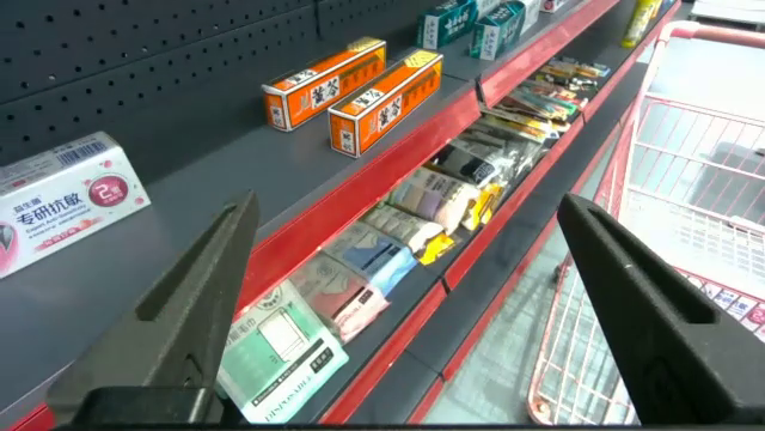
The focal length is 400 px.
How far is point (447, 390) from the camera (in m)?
1.142
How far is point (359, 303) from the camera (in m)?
0.729
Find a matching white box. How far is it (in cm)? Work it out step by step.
Position in the image: (66, 196)
Edges: (33, 155), (76, 241)
Span in the image = √((76 - 33)² + (241 - 155)²) = 96 px
True span ≈ 7.3 cm
Distance = focal length × true span / span in the image = 400 × 7.3 / 96 = 30.4 cm
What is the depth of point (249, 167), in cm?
39.6
